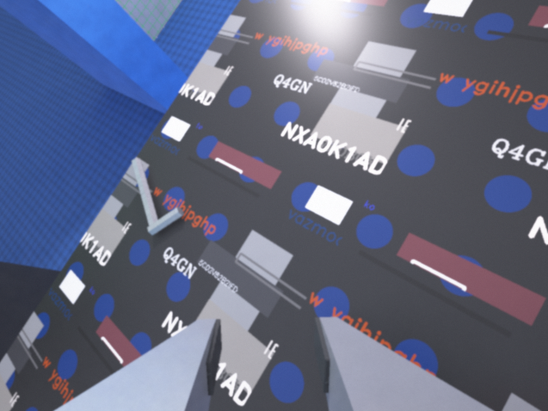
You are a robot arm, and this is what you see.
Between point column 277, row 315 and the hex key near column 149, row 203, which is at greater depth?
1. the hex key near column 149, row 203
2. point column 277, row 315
1.
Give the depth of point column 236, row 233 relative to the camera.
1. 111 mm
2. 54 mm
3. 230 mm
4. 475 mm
3.
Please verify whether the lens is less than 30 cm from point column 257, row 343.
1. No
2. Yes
2.
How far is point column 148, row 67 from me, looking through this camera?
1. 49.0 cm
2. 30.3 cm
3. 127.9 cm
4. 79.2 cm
3.
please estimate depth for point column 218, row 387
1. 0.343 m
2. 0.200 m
2.
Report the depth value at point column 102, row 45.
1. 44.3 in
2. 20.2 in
1.
